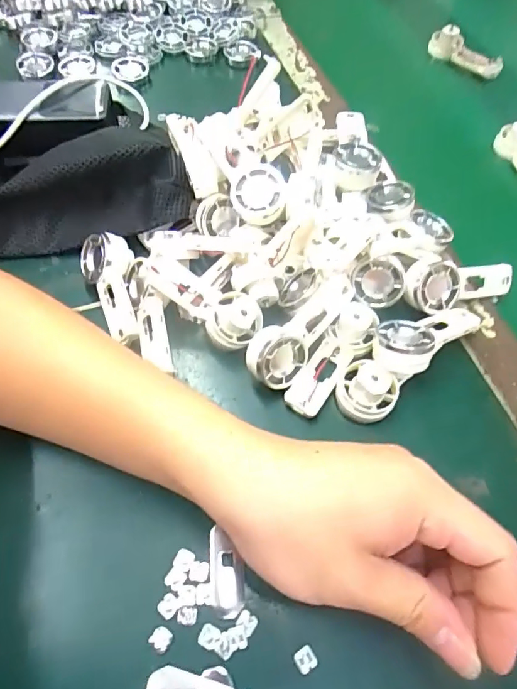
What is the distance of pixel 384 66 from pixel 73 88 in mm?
425

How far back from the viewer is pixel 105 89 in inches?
16.43

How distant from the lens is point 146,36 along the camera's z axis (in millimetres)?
517

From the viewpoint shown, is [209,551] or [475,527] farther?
[209,551]

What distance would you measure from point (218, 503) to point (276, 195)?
22.8cm

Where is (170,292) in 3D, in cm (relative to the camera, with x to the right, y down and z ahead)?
(-6.3, -3.8, 33.2)

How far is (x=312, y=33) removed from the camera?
2.216 ft

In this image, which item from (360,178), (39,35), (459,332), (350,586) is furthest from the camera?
(39,35)

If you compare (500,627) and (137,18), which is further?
(137,18)

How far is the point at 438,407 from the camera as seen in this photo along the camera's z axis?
1.081 ft

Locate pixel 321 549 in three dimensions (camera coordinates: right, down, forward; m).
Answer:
(0.027, 0.087, 0.200)

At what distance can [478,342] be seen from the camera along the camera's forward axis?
0.360 metres

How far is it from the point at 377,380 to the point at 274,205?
0.147 metres

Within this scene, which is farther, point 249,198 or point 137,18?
point 137,18

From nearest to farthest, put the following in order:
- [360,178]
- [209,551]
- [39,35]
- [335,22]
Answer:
[209,551] < [360,178] < [39,35] < [335,22]

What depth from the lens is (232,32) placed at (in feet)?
1.742

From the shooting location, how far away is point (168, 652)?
0.255m

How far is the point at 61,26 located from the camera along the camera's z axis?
1.696 feet

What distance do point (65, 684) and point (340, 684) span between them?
0.480 ft

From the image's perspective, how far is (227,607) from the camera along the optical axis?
26.6 cm

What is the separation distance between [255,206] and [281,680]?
0.967 feet

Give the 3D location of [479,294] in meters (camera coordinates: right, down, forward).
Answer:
(0.175, -0.040, 0.369)

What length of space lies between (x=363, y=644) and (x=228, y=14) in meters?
0.636
